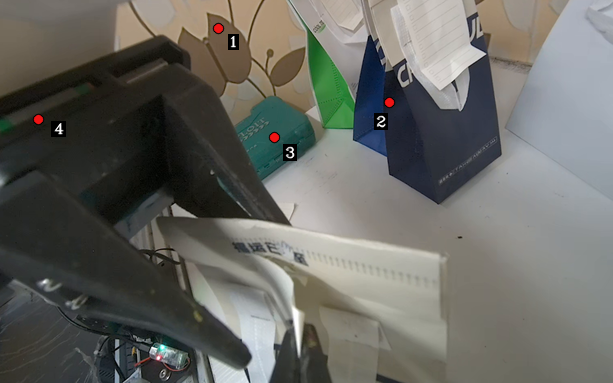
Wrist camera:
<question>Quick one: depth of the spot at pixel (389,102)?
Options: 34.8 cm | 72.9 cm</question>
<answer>34.8 cm</answer>
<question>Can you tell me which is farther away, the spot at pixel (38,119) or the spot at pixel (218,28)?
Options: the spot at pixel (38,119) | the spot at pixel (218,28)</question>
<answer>the spot at pixel (218,28)</answer>
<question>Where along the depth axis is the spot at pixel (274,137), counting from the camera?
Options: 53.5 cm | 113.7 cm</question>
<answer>53.5 cm</answer>
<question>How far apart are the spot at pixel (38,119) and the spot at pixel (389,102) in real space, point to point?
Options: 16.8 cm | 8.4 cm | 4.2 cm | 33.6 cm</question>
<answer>33.6 cm</answer>
